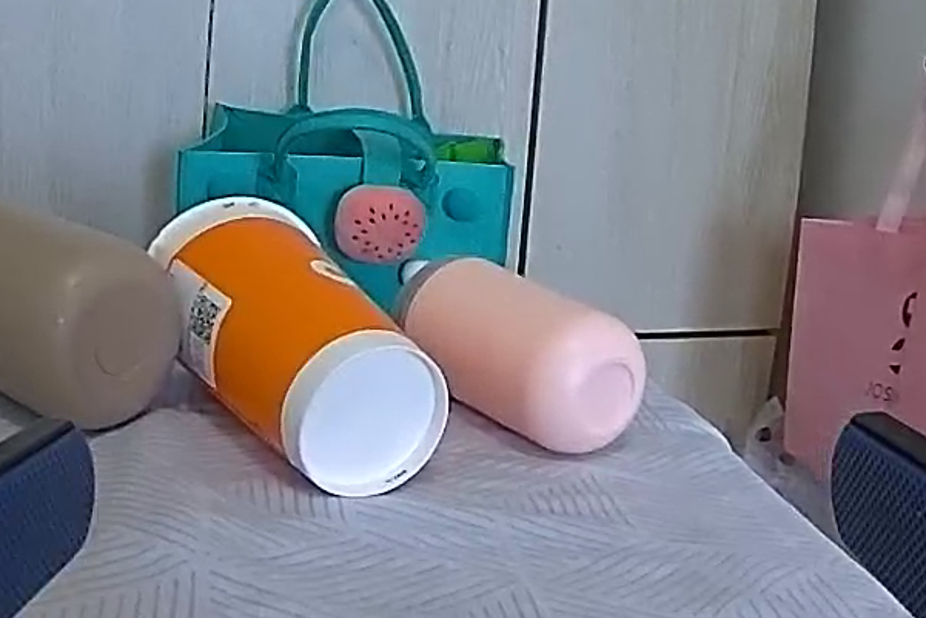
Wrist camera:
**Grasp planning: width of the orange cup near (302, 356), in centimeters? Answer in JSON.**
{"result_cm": 6.3}

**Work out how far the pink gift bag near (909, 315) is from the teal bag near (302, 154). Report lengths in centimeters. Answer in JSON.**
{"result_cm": 58.5}

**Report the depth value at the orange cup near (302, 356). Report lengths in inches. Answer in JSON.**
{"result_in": 15.0}

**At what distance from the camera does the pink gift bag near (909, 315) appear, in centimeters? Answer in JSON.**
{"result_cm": 100.9}

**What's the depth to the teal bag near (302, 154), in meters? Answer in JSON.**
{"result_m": 1.050}

